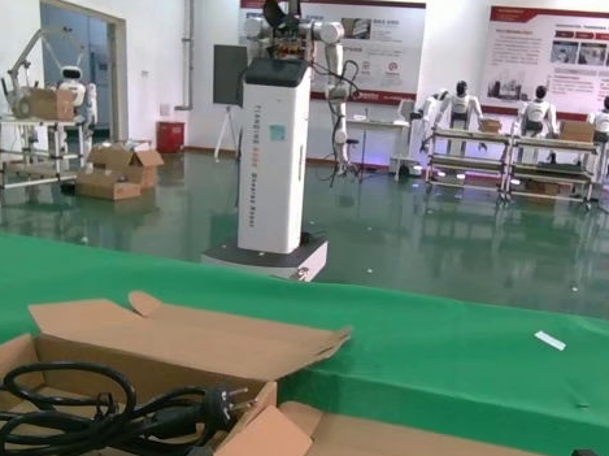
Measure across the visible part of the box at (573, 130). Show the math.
Physical span ~ 35.7 cm
Edge pixels: (561, 129), (594, 134)
Apparent span = sqrt((594 - 561)**2 + (134 - 129)**2) = 33 px
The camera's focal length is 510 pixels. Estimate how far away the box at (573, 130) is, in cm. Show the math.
Distance = focal length * physical span / apparent span = 510 * 35.7 / 33 = 551.7 cm
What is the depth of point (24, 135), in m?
4.83
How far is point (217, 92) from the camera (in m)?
6.58
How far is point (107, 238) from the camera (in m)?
3.59
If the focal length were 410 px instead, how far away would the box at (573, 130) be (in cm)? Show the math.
Distance = focal length * physical span / apparent span = 410 * 35.7 / 33 = 443.5 cm
